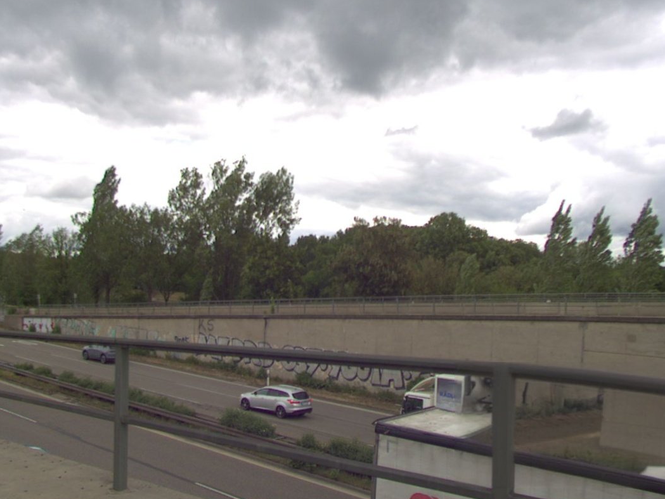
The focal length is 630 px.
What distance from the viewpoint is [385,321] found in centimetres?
3956

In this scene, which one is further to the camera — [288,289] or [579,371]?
[288,289]

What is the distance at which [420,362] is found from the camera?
37828mm

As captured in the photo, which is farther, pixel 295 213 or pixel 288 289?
pixel 295 213

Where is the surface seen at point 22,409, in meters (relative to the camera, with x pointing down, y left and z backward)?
(8.14, 16.24, -31.56)

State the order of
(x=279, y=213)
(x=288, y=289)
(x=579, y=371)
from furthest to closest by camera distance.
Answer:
(x=279, y=213), (x=288, y=289), (x=579, y=371)

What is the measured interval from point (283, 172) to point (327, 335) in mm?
34737

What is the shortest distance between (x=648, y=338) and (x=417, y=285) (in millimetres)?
24041

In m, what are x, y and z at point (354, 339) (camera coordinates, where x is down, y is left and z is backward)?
(5.66, -1.38, -40.82)

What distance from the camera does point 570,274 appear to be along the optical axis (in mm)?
43811

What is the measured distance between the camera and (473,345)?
1414 inches

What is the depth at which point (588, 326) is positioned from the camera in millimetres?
32511

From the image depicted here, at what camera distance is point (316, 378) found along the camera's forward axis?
4253 centimetres

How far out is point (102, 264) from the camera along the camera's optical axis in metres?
66.7

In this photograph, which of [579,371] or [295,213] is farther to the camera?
[295,213]

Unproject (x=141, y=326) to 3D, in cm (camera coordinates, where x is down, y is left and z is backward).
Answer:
(667, 1722, -5540)

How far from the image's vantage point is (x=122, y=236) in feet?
216

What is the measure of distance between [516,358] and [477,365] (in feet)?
7.29

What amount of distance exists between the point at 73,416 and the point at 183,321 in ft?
67.8

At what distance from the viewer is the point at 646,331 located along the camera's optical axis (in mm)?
30898

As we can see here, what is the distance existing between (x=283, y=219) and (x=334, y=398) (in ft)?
127

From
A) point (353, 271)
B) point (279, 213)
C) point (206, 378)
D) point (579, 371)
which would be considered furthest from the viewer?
point (279, 213)

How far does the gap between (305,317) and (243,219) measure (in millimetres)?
27288
